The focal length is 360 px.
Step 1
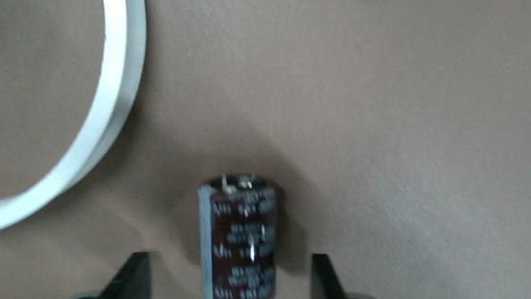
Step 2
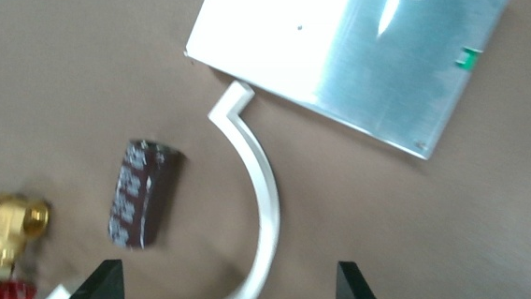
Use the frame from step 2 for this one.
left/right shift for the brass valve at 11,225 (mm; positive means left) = 148
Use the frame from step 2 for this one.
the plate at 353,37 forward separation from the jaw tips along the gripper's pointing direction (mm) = 16
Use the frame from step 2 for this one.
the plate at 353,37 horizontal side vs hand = right
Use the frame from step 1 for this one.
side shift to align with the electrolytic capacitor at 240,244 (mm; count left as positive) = -6
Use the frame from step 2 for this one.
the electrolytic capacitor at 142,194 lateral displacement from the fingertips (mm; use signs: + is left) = 54
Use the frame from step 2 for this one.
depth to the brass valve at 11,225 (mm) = 236
